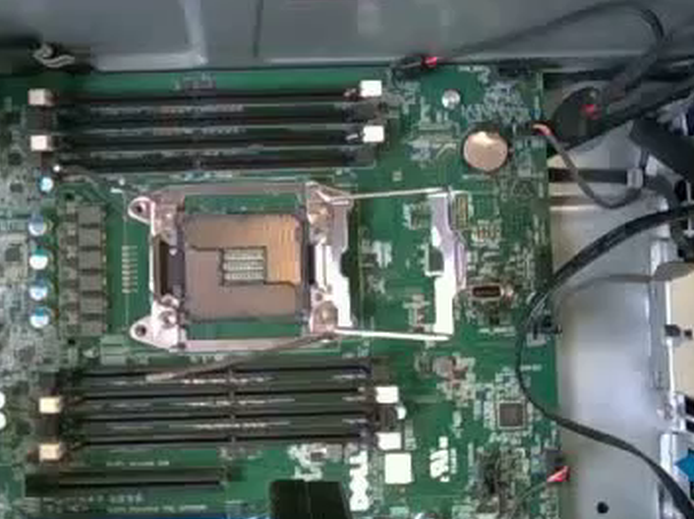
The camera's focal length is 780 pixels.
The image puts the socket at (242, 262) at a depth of 35 centimeters.
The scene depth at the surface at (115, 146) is 34 centimeters.
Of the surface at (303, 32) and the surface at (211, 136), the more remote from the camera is the surface at (211, 136).
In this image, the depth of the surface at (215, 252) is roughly 35 centimeters.
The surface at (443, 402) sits 37 centimeters from the camera.
